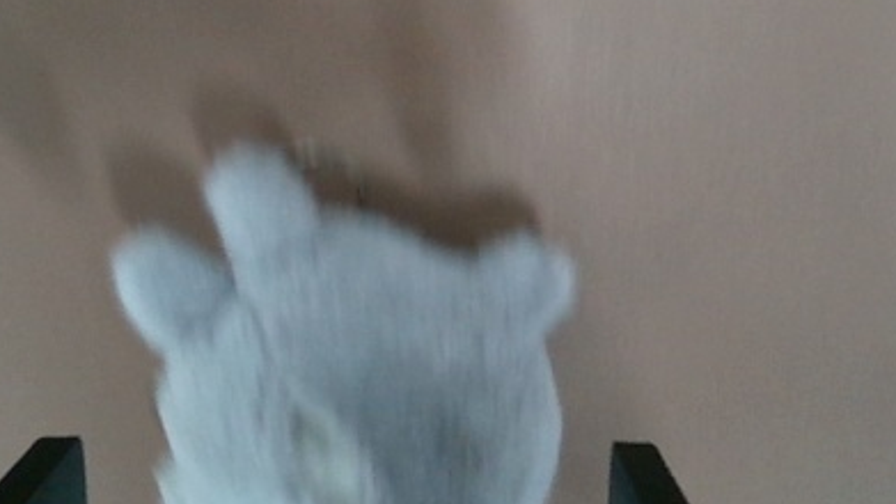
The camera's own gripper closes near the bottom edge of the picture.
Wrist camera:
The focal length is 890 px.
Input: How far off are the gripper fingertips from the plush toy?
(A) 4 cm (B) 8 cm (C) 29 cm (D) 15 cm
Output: (A) 4 cm
